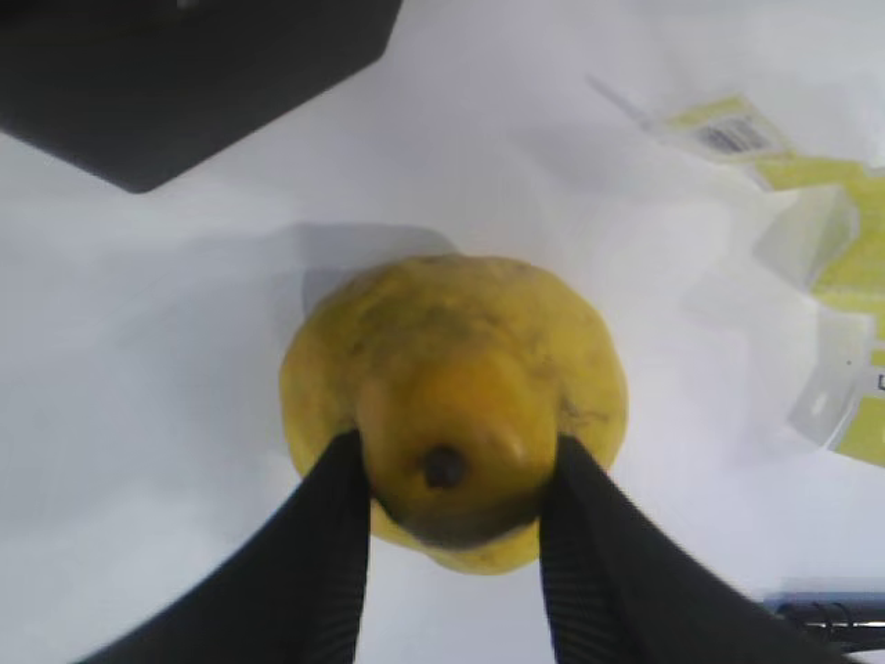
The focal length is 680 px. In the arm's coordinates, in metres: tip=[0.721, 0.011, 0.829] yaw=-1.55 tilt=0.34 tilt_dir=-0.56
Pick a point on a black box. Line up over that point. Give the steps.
Black box: pixel (130, 89)
Where the gripper would land: (456, 487)
Offset right in the image: about -0.049 m
Offset up in the image: about 0.064 m
Image right, in the arm's axes = (cos(yaw), sin(yaw)) = (cos(-1.55), sin(-1.55)) = (0.021, -1.000)
Image up, in the arm's axes = (-sin(yaw), cos(yaw)) = (1.000, 0.021)
Move = offset right * image right + offset up * image up = -0.049 * (0.021, -1.000) + 0.064 * (1.000, 0.021) = (0.063, 0.050) m
New position = tip + move = (0.721, 0.011) + (0.063, 0.050) = (0.784, 0.061) m
Distance to move = sqrt(0.063^2 + 0.050^2) = 0.080 m
Lined up to begin with (within 0.02 m)? 0.080 >= 0.02, so no
